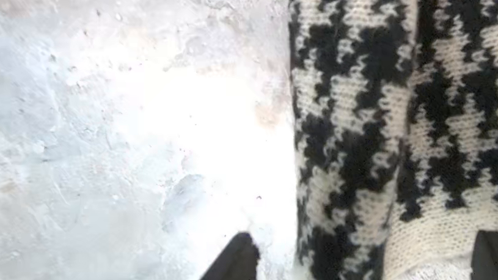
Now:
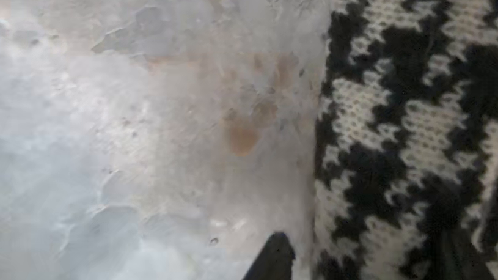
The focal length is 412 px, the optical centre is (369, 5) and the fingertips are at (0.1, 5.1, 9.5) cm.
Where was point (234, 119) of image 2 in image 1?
[260, 108]
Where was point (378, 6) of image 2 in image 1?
[305, 12]
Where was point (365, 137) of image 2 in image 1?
[313, 108]
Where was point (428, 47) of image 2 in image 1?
[335, 35]
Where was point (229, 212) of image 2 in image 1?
[265, 173]
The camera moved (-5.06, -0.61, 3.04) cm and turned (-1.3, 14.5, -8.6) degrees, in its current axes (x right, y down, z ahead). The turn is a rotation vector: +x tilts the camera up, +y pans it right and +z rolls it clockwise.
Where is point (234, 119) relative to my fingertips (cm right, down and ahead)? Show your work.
In image 1: (260, 108)
Lens distortion: small
With the camera's turn undone = (260, 108) rotated by (1.3, -14.5, 8.6) degrees = (123, 81)
Shift in x = 123 − 234 = -111 px
Pixels from centre = 123 − 369 = -246 px
Depth = (focal length × move right − pixels from centre × move ahead) / shift = (412 × (-5.06) − (-246) × 3.04) / (-111) = (-2084.72 − (-747.84)) / (-111) = -1336.88 / (-111) = 12.0 cm
Right of the camera ≈ -3.9 cm
Down from the camera ≈ 3.1 cm
Offset = (right, down, depth) − fingertips = (-3.9, 3.1, 12.0) − (0.1, 5.1, 9.5) = (-4.0, -2.0, 2.5) cm
Is that point where the fingertips would close? no
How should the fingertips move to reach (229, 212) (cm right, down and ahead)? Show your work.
In image 1: (265, 173)
Lens distortion: small
With the camera's turn undone = (265, 173) rotated by (1.3, -14.5, 8.6) degrees = (119, 153)
Shift in x = 119 − 229 = -110 px
Pixels from centre = 119 − 369 = -250 px
Depth = (focal length × move right − pixels from centre × move ahead) / shift = (412 × (-5.06) − (-250) × 3.04) / (-110) = (-2084.72 − (-760)) / (-110) = -1324.72 / (-110) = 12.0 cm
Right of the camera ≈ -4.1 cm
Down from the camera ≈ 5.6 cm
Offset = (right, down, depth) − fingertips = (-4.1, 5.6, 12.0) − (0.1, 5.1, 9.5) = (-4.2, 0.5, 2.5) cm
Is that point where the fingertips would close? no
